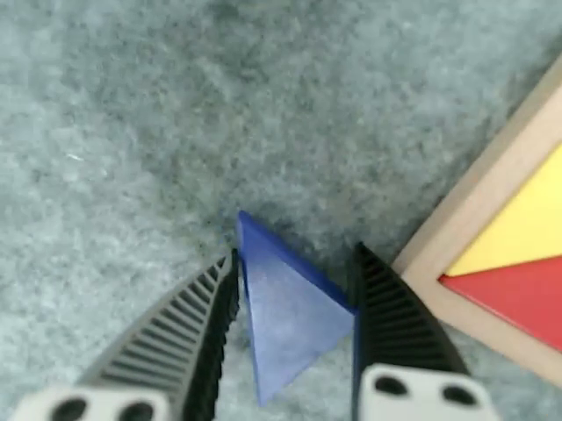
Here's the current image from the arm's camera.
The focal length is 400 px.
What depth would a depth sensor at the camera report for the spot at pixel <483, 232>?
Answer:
approximately 10.3 centimetres
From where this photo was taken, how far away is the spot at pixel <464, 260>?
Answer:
approximately 10.7 centimetres
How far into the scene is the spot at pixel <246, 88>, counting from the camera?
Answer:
approximately 10.0 centimetres
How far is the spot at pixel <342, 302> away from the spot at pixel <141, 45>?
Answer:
approximately 8.3 centimetres
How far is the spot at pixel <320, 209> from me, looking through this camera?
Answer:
approximately 11.1 centimetres
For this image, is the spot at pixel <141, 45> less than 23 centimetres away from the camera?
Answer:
yes
